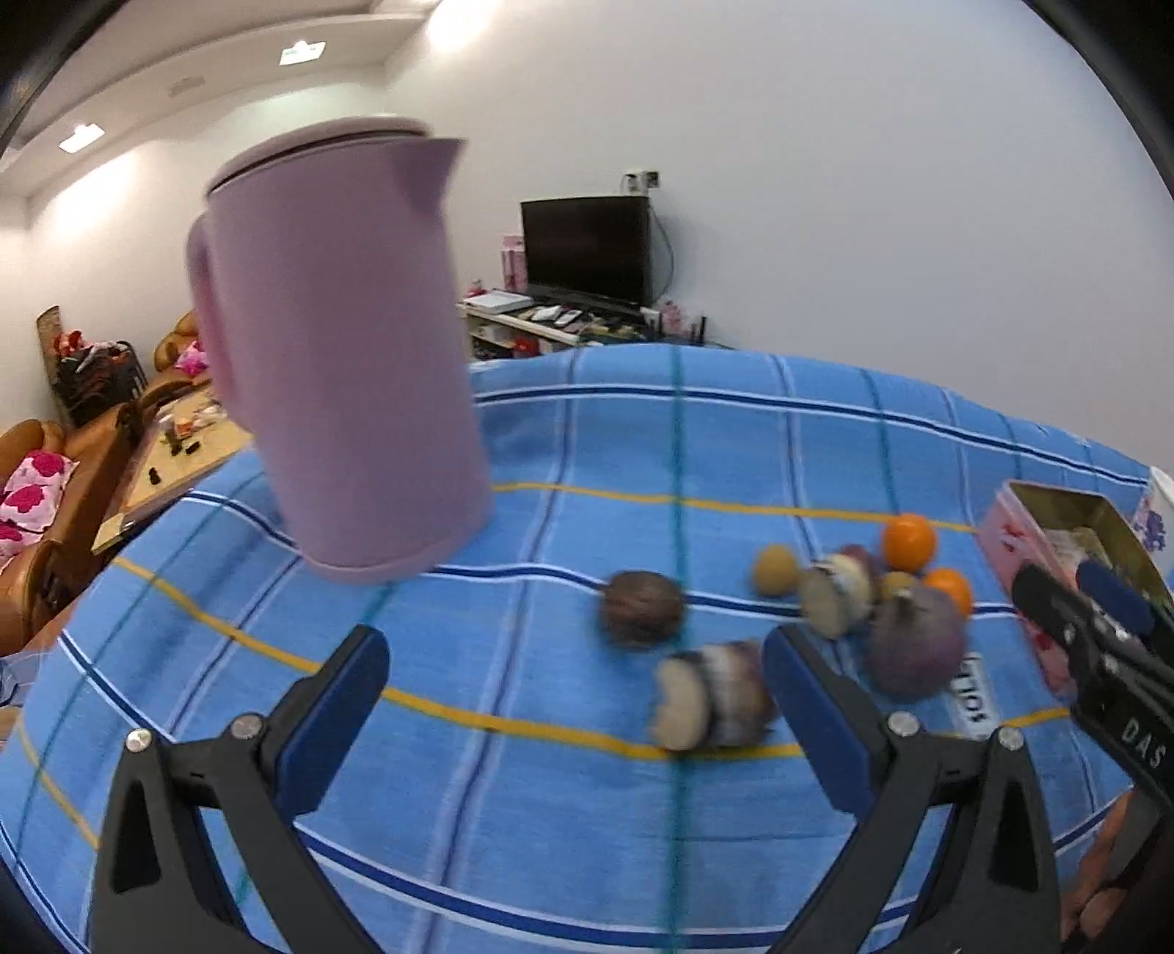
Prompt: How wide should I open the fingers to get around the brown round fruit @ (642,610) (centimetres)?
Response: around 3.6 centimeters

Prompt: From where the camera stands, is the brown round fruit @ (642,610) or the blue checked cloth @ (503,806) closer?
Response: the blue checked cloth

Prompt: how far is the purple kettle @ (320,276) from the blue checked cloth @ (503,806) in real life
I need it in centimetres.
Response: around 21.4 centimeters

